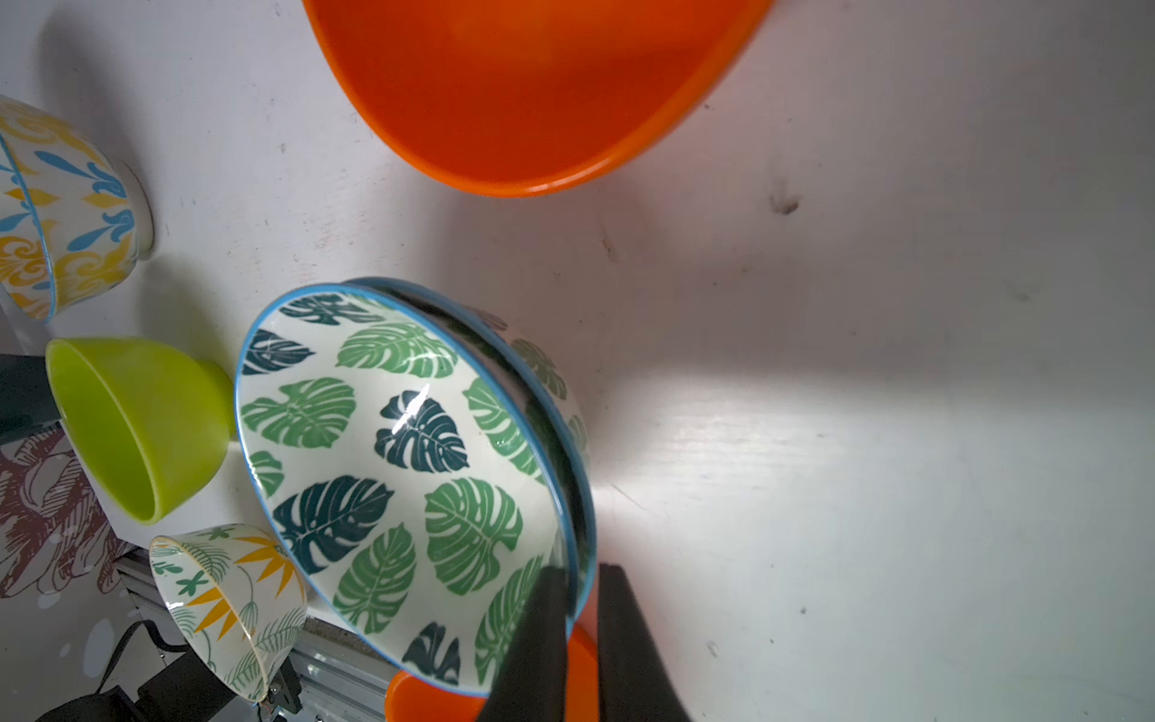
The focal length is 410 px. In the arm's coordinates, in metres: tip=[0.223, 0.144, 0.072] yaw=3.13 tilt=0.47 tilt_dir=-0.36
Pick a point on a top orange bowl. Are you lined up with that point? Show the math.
Top orange bowl: at (515, 96)
Where the gripper would land: (580, 587)
Offset right in the picture ≈ -0.034 m
Offset up in the picture ≈ 0.105 m
Picture right, in the arm's axes = (cos(yaw), sin(yaw)) = (cos(3.13), sin(3.13)) = (-1.000, 0.012)
Picture up, in the arm's axes = (-sin(yaw), cos(yaw)) = (-0.012, -1.000)
Move = offset right × picture right + offset up × picture up = -0.034 × (-1.000, 0.012) + 0.105 × (-0.012, -1.000) = (0.033, -0.105) m
Target = tip + move = (0.223, 0.144) + (0.033, -0.105) = (0.256, 0.039) m
Distance to move = √(0.033² + (-0.105)²) = 0.110 m
Lined up (within 0.02 m)? 0.110 ≥ 0.02, so no
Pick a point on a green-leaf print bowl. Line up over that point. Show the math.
Green-leaf print bowl: at (387, 440)
Where the gripper would land: (580, 587)
Offset right in the picture ≈ -0.098 m
Offset up in the picture ≈ -0.001 m
Picture right, in the arm's axes = (cos(yaw), sin(yaw)) = (cos(3.13), sin(3.13)) = (-1.000, 0.012)
Picture up, in the arm's axes = (-sin(yaw), cos(yaw)) = (-0.012, -1.000)
Move = offset right × picture right + offset up × picture up = -0.098 × (-1.000, 0.012) + (-0.001) × (-0.012, -1.000) = (0.098, 0.000) m
Target = tip + move = (0.223, 0.144) + (0.098, 0.000) = (0.321, 0.144) m
Distance to move = √(0.098² + 0.000²) = 0.098 m
Lined up before moving (within 0.02 m)? 0.098 ≥ 0.02, so no
